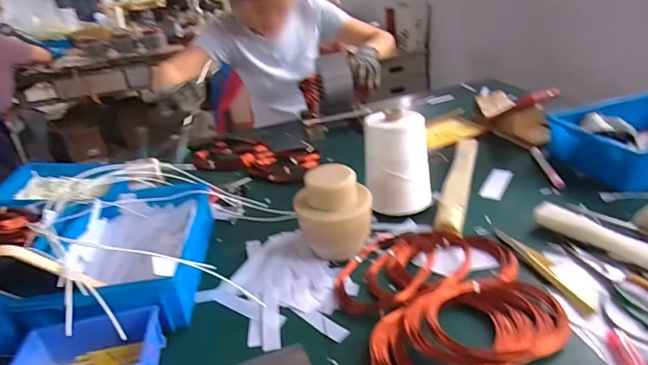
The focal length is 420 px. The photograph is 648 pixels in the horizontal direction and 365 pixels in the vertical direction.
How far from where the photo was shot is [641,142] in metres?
0.68

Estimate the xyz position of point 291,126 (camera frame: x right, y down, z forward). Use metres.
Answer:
(-0.112, -0.194, 1.446)

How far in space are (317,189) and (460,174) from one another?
0.32 m

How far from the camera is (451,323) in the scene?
19.20 inches

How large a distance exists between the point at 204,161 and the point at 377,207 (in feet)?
1.62

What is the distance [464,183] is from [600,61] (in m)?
1.39

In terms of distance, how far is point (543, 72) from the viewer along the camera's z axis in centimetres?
202.1

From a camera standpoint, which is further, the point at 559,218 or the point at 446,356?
the point at 559,218

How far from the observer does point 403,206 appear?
70.6cm

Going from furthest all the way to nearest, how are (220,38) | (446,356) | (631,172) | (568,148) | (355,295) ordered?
(220,38)
(568,148)
(631,172)
(355,295)
(446,356)

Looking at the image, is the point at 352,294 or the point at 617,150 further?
the point at 617,150

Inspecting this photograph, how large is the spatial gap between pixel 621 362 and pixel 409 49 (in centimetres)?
261.1

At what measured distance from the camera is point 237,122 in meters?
1.77

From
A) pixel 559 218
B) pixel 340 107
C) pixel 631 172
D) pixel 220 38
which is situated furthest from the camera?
pixel 220 38

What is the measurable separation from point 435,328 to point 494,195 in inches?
14.22

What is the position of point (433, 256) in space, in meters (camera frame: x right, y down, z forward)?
(0.155, 0.105, 0.588)

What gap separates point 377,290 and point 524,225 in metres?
0.28

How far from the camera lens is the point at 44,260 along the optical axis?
45.4 centimetres

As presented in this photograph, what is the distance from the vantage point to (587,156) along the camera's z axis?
2.480 feet

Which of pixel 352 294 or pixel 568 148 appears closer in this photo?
pixel 352 294

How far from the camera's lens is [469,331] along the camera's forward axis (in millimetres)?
478

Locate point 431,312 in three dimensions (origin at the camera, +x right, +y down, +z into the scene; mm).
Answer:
(124, 152, 484)

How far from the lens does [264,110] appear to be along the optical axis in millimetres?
1397
